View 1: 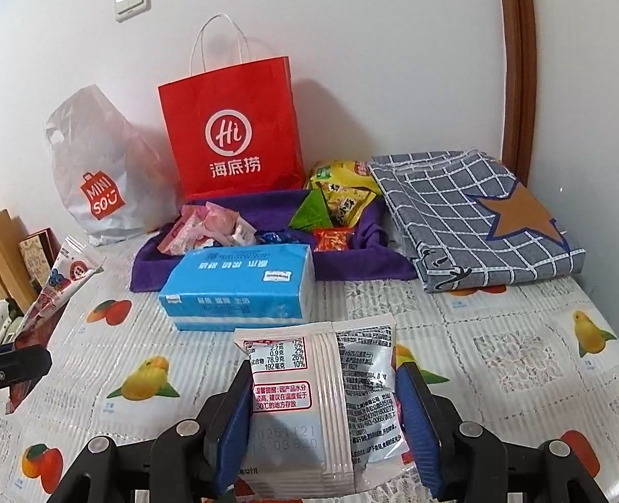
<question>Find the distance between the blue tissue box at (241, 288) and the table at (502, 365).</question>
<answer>25.7 cm</answer>
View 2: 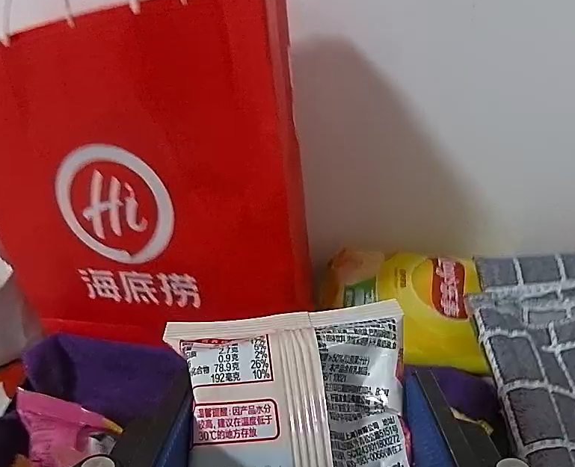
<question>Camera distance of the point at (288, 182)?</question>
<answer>26.0 cm</answer>
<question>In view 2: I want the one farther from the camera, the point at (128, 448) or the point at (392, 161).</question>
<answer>The point at (392, 161)</answer>
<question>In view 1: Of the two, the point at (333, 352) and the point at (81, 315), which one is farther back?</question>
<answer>The point at (81, 315)</answer>
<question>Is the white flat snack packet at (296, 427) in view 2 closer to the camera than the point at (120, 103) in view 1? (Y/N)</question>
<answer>Y</answer>
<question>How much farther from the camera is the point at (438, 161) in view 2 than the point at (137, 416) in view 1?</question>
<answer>13.7 cm</answer>
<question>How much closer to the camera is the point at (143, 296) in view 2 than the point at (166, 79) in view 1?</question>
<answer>23.5 cm</answer>
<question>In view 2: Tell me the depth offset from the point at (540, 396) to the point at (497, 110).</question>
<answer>10.4 cm</answer>
